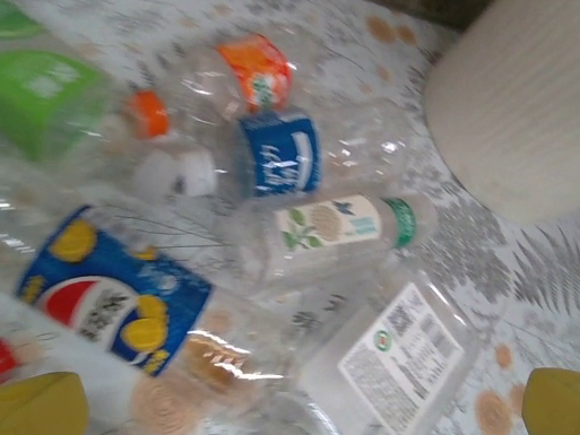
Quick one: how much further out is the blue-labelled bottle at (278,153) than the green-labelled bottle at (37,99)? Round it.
2 inches
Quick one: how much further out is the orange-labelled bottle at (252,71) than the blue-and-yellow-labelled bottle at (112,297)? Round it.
4 inches
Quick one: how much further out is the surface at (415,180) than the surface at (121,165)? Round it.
6 inches
